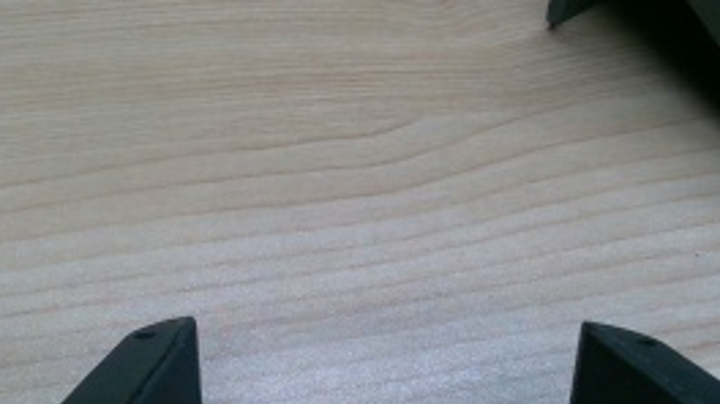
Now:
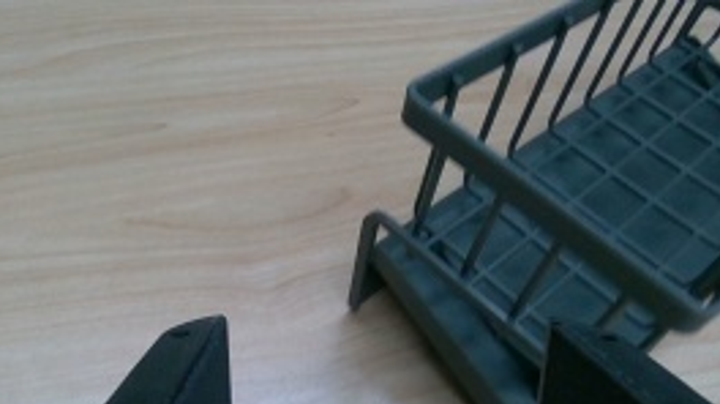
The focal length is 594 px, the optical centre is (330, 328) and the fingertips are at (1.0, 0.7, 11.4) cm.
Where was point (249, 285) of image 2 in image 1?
[402, 1]
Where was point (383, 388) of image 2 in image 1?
[602, 115]
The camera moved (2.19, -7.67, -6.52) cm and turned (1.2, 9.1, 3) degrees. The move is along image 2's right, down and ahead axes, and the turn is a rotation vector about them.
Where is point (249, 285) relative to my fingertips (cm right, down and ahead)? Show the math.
Same point in image 1: (402, 1)
Lens distortion: small
Without the rotation = (402, 1) rotated by (-1.2, -9.1, -3) degrees = (290, 18)
Parallax in y = 18 - 285 = -267 px
Pixels from centre = 18 - 328 = -310 px
Depth = (focal length · move down - pixels from centre · move ahead) / parallax = (594 · (-7.67) - (-310) · (-6.52)) / (-267) = (-4555.98 - 2021.2) / (-267) = -6577.18 / (-267) = 24.6 cm
Right of the camera = (x - centre x) · depth / focal length = (249 - 330) · 24.6 / 594 = -3.4 cm
Down from the camera = (y - centre y) · depth / focal length = (285 - 328) · 24.6 / 594 = -1.8 cm
Offset = (right, down, depth) - fingertips = (-3.4, -1.8, 24.6) - (1.0, 0.7, 11.4) = (-4.4, -2.5, 13.2) cm
Is that point where the fingertips would close? no
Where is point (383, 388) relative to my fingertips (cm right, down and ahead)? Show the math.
Same point in image 1: (602, 115)
Lens distortion: small
Without the rotation = (602, 115) rotated by (-1.2, -9.1, -3) degrees = (483, 130)
Parallax in y = 130 - 388 = -258 px
Pixels from centre = 130 - 328 = -198 px
Depth = (focal length · move down - pixels from centre · move ahead) / parallax = (594 · (-7.67) - (-198) · (-6.52)) / (-258) = (-4555.98 - 1290.96) / (-258) = -5846.94 / (-258) = 22.7 cm
Right of the camera = (x - centre x) · depth / focal length = (383 - 330) · 22.7 / 594 = 2.0 cm
Down from the camera = (y - centre y) · depth / focal length = (388 - 328) · 22.7 / 594 = 2.3 cm
Offset = (right, down, depth) - fingertips = (2.0, 2.3, 22.7) - (1.0, 0.7, 11.4) = (1.0, 1.6, 11.3) cm
Is that point where the fingertips would close? no
